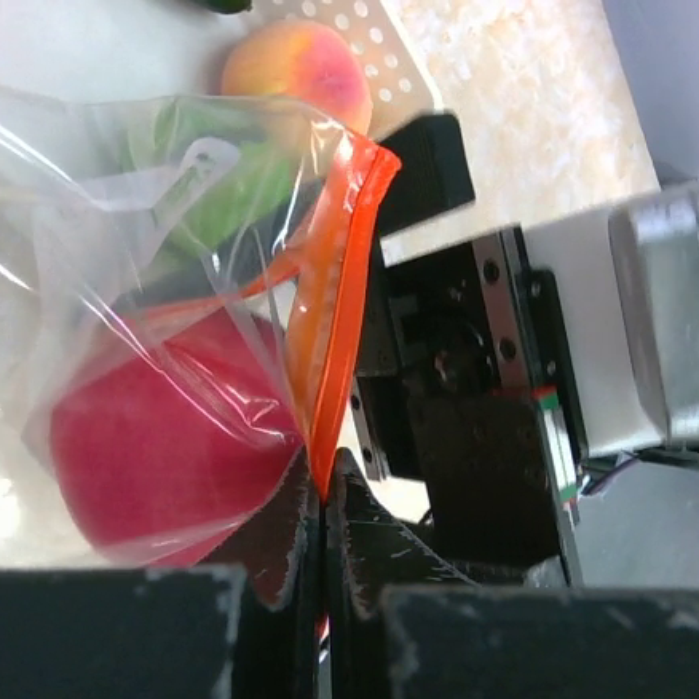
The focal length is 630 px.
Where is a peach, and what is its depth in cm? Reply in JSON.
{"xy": [299, 59], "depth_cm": 30.6}
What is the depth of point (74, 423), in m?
0.15
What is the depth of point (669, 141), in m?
0.66
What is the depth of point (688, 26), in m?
0.58
